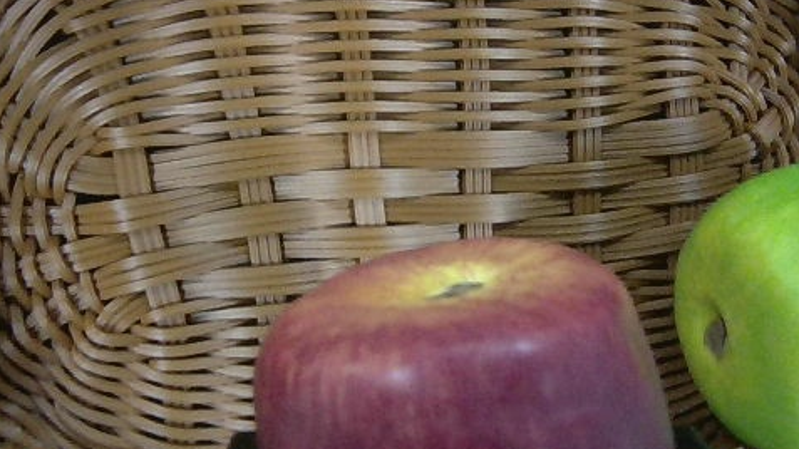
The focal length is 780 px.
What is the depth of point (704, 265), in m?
0.209
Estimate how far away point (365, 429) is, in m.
0.126
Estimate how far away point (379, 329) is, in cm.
13.5
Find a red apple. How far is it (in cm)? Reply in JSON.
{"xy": [466, 433], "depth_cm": 12.5}
